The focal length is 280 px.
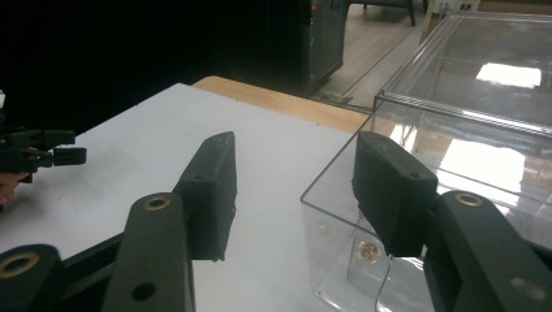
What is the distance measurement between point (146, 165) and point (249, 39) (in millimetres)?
1229

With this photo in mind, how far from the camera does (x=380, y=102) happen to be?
0.163 metres

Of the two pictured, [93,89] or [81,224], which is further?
[93,89]

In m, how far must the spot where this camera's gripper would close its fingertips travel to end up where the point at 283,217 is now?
0.273

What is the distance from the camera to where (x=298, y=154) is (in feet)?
1.542

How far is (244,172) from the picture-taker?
449mm

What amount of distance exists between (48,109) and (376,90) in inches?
72.38

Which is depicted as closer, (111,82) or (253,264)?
(253,264)

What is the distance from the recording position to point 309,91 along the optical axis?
182.9 centimetres

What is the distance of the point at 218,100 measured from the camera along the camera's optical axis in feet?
2.091

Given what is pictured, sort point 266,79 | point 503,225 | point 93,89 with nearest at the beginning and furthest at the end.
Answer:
point 503,225
point 93,89
point 266,79

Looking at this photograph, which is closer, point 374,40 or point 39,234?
point 39,234

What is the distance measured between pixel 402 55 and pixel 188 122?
2409 millimetres

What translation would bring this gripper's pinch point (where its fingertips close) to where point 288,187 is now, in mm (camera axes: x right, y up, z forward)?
(10, -40, 302)

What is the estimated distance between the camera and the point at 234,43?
1.535 meters

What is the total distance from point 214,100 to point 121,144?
212 millimetres

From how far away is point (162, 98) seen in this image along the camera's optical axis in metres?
0.674

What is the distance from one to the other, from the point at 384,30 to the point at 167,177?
3165 millimetres

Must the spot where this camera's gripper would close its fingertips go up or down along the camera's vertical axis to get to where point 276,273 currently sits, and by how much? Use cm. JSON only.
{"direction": "down", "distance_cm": 12.6}

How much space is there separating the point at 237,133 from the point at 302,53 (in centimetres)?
124.8

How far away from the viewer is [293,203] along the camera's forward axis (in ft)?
1.282

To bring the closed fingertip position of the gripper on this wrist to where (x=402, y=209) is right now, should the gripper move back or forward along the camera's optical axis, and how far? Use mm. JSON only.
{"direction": "back", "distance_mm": 35}

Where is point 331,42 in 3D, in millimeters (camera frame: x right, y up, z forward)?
(388, 791, 1964)

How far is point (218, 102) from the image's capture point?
0.634 meters

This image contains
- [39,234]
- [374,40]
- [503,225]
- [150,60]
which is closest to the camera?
[503,225]

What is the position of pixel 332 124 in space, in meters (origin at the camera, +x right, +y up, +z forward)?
(0.112, 0.062, 0.557)

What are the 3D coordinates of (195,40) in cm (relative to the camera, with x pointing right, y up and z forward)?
(-38.9, 56.3, 138.1)
